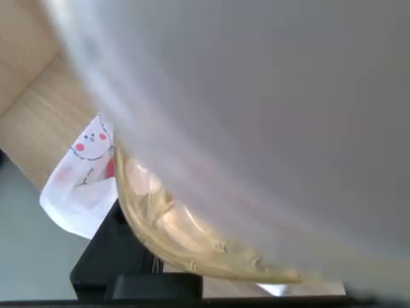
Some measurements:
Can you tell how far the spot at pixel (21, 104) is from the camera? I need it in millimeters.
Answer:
Approx. 650 millimeters.
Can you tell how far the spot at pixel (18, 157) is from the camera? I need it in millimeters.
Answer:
Approx. 573 millimeters.
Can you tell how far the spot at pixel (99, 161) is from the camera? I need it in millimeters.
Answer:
Approx. 429 millimeters.
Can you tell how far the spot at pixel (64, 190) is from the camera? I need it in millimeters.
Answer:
Approx. 400 millimeters.
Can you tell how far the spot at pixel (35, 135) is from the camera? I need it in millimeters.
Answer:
Approx. 590 millimeters.
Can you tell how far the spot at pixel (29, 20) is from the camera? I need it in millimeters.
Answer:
Approx. 592 millimeters.
